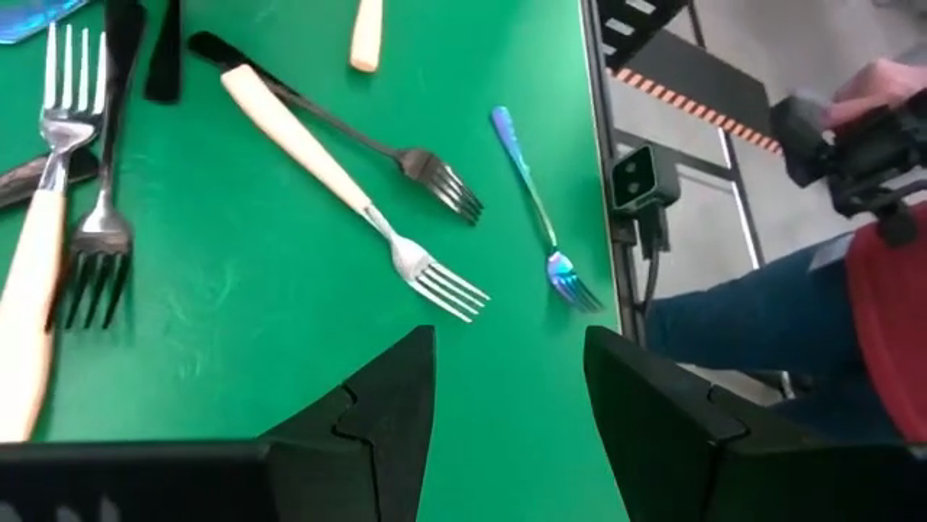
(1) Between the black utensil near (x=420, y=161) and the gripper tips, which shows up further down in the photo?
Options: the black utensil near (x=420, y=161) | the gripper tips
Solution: the gripper tips
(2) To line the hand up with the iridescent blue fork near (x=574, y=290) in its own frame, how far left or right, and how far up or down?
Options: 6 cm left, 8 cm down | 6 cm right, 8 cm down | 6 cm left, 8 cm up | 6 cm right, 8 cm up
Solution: 6 cm right, 8 cm down
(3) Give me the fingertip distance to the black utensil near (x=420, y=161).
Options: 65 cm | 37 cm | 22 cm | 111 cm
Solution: 22 cm
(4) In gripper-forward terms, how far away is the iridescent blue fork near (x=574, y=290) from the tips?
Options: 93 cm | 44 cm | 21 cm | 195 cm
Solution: 21 cm
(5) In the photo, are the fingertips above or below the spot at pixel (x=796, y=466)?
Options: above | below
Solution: above
